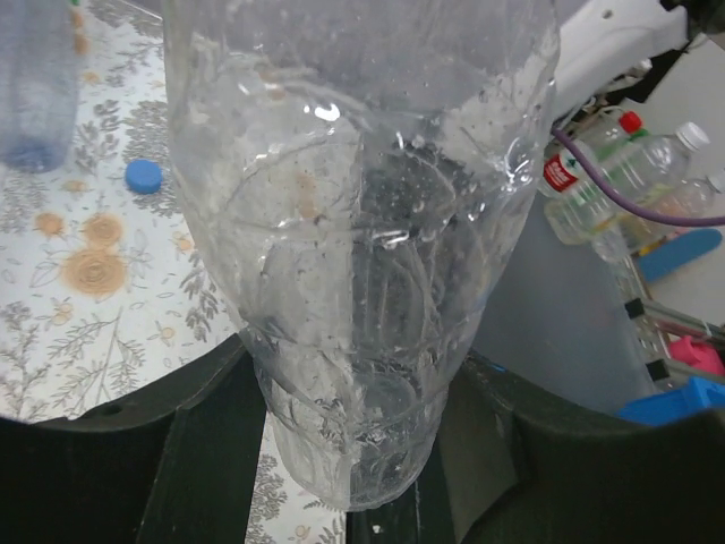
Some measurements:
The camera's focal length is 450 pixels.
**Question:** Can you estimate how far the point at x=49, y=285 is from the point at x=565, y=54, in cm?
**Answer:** 44.7 cm

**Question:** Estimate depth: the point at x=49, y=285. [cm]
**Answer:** 34.0 cm

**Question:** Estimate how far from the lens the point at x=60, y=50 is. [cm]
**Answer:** 31.0 cm

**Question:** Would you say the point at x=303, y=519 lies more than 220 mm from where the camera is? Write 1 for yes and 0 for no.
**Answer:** 1

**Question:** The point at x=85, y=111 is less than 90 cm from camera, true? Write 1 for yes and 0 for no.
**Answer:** 1

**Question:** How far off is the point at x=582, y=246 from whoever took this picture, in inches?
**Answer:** 30.0 in

